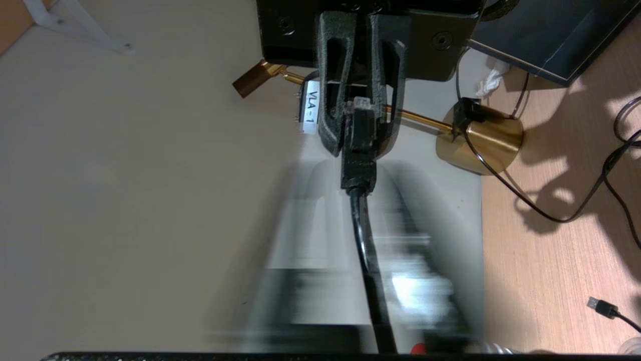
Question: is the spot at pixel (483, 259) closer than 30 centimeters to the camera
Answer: No.

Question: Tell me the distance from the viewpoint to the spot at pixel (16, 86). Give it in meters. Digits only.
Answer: 0.528

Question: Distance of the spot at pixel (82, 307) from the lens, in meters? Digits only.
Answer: 0.426

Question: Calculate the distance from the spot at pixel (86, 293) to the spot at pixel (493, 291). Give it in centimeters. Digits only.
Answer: 64.9

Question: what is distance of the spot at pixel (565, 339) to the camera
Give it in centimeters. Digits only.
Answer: 43.4

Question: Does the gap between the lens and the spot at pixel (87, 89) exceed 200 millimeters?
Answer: Yes.

